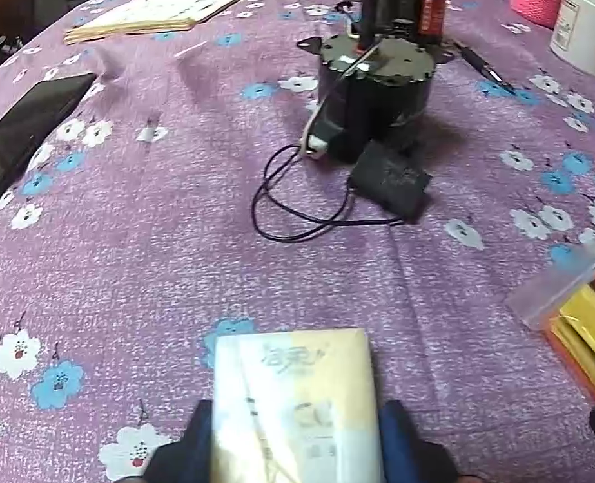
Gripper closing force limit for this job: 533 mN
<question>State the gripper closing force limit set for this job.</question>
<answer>533 mN</answer>
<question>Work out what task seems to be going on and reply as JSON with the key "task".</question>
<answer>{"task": "holding a tissue pack with the gripper above a table"}</answer>
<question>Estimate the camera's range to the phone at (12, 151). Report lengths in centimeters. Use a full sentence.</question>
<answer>The camera sees the phone at (12, 151) at a depth of 22.0 centimetres.</answer>
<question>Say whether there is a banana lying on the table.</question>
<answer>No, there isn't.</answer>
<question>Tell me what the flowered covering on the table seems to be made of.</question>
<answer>Woven fabric</answer>
